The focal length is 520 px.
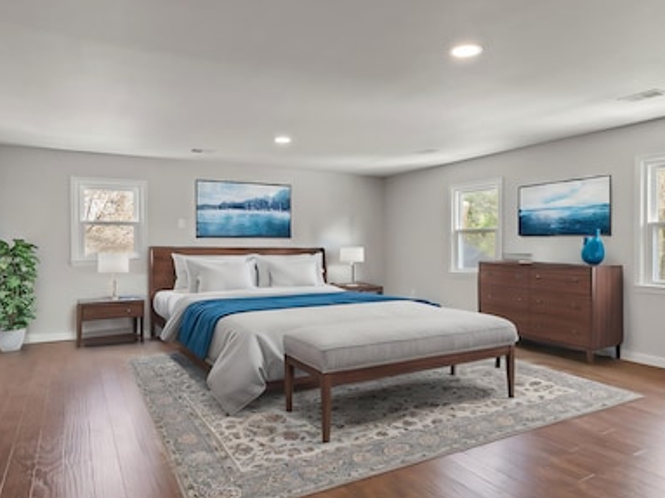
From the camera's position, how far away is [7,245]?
19.3ft

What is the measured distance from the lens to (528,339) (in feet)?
18.6

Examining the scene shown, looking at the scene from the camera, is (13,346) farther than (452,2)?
Yes

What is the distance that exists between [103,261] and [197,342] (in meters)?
2.33

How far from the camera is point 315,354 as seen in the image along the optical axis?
320 centimetres

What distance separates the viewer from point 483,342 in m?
3.76

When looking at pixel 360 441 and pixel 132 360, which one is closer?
pixel 360 441

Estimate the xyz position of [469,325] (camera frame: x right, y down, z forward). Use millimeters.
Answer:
(1011, 558, 3750)

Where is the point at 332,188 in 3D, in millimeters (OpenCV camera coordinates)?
(16, -961, 8141)

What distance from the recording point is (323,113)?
453 centimetres

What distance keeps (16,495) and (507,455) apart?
2463 mm

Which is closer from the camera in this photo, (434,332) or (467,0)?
(467,0)

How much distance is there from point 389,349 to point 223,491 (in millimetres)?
1338

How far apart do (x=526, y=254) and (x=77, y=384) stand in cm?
476

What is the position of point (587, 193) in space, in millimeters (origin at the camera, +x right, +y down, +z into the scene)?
(2696, -586, 5314)

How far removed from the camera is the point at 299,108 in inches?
172

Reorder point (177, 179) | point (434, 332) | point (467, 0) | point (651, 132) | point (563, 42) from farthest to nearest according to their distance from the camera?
point (177, 179)
point (651, 132)
point (434, 332)
point (563, 42)
point (467, 0)

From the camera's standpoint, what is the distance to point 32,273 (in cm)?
591

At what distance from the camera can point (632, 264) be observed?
4.93 meters

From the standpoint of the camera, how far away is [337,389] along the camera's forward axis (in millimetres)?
4112

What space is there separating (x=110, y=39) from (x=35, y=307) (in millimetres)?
4380

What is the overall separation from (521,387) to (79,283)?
5.18 metres

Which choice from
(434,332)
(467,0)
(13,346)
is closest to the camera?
(467,0)
